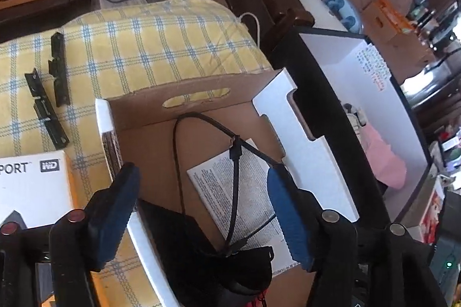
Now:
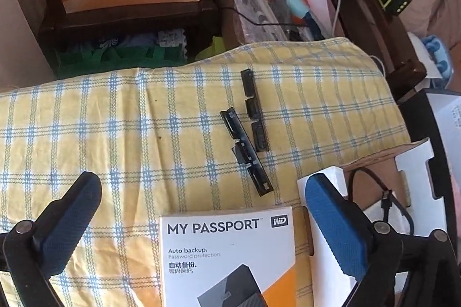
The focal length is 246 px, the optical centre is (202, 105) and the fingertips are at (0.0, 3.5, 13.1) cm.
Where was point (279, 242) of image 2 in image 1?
[51, 188]
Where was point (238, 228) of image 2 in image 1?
[8, 171]
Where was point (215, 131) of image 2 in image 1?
[21, 93]
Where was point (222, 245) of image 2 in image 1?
out of view
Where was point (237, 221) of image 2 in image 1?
[7, 165]
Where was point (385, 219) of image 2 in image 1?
[235, 171]
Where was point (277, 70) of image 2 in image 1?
[88, 29]
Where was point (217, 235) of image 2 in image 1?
out of view
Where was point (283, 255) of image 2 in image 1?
[56, 202]
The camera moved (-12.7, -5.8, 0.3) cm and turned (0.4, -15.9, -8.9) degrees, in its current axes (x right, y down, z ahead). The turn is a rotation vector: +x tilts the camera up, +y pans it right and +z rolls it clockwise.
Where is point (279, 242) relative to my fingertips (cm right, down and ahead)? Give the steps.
In image 1: (51, 188)
Lens distortion: too large to triangulate
Depth by eye ~ 15.7 cm
Right of the camera ~ 5.7 cm
Down from the camera ~ 10.3 cm
Offset = (right, down, depth) - fingertips = (5.7, 10.3, 15.7) - (0.0, 3.5, 13.1) = (5.7, 6.8, 2.6) cm
Would closing now pinch that exact spot? no
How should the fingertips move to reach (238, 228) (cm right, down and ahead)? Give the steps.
In image 1: (8, 171)
Lens distortion: too large to triangulate
Depth by eye ~ 15.8 cm
Right of the camera ~ 2.5 cm
Down from the camera ~ 8.8 cm
Offset = (right, down, depth) - fingertips = (2.5, 8.8, 15.8) - (0.0, 3.5, 13.1) = (2.5, 5.3, 2.7) cm
Would closing now pinch that exact spot? no
